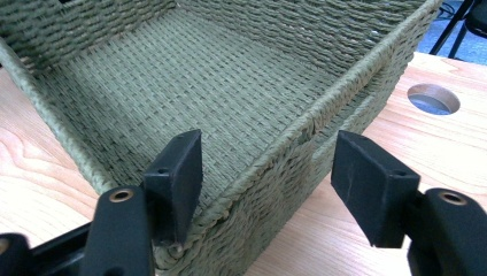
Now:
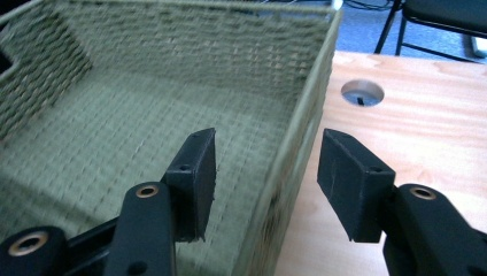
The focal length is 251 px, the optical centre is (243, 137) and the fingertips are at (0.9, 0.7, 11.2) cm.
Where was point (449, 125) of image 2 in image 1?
out of view
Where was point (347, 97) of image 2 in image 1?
[413, 101]
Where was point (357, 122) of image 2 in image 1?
[425, 130]
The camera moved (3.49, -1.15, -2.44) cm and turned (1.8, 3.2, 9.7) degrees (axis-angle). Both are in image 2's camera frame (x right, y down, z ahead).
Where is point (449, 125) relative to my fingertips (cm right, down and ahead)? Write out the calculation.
Same point in image 1: out of view, so can't triangulate
Depth ≈ 25.9 cm
Right of the camera ≈ 21.6 cm
Down from the camera ≈ -1.2 cm
From the fingertips = (right, down, depth) − fingertips = (21.6, -1.2, 25.9) − (0.9, 0.7, 11.2) = (20.7, -1.9, 14.7) cm
Between the fingers? no
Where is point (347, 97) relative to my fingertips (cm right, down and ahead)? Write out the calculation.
Same point in image 1: (413, 101)
Lens distortion: small
Without the rotation = (413, 101) rotated by (-1.8, -3.2, -9.7) degrees = (385, 84)
Disparity in x = 385 − 347 = 38 px
Pixels from centre = 385 − 243 = 142 px
Depth = (focal length × move right − pixels from centre × move ahead) ÷ disparity = (251 × 3.49 − 142 × (-2.44)) ÷ 38 = (875.99 − (-346.48)) ÷ 38 = 1222.47 ÷ 38 = 32.2 cm
Right of the camera = (x − centre x) × depth ÷ focal length = (347 − 243) × 32.2 ÷ 251 = 13.3 cm
Down from the camera = (y − centre y) × depth ÷ focal length = (97 − 137) × 32.2 ÷ 251 = -5.1 cm
From the fingertips = (right, down, depth) − fingertips = (13.3, -5.1, 32.2) − (0.9, 0.7, 11.2) = (12.4, -5.8, 21.0) cm
Between the fingers? no
